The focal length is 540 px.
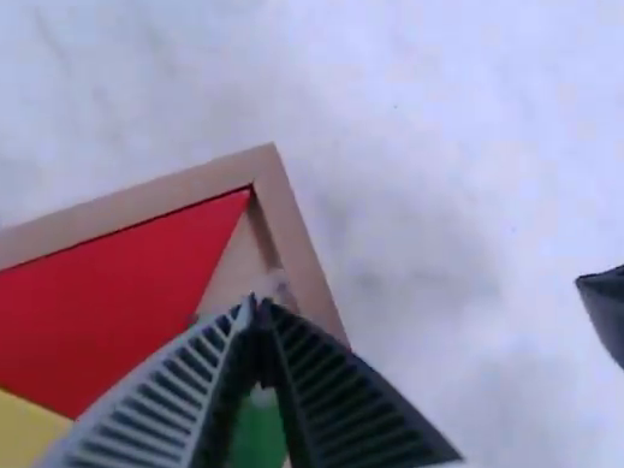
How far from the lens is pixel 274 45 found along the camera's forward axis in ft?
0.52

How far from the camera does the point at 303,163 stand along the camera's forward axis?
0.507 ft

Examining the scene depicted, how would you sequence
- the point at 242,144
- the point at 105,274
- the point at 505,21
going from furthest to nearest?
the point at 505,21
the point at 242,144
the point at 105,274

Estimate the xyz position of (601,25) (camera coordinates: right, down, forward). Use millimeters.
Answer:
(96, -69, 184)

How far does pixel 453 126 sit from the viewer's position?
6.57 inches

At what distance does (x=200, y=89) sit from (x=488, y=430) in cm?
12.5

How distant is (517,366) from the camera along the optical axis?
16.1 centimetres

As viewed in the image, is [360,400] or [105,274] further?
[105,274]

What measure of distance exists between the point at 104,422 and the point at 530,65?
16.0 centimetres

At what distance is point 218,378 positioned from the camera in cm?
9.9

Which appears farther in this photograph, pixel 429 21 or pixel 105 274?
pixel 429 21

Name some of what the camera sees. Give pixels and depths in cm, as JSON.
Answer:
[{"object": "red triangle", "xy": [110, 303], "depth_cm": 12.8}, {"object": "square wooden tray", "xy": [286, 219], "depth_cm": 14.2}]

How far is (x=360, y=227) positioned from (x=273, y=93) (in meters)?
0.05

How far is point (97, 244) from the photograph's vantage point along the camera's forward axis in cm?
13.0

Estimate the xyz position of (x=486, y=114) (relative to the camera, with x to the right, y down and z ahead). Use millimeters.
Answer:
(54, -37, 170)

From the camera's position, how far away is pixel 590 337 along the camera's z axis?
6.58 inches

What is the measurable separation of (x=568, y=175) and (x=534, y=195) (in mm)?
14

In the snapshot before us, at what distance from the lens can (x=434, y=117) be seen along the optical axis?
0.544ft
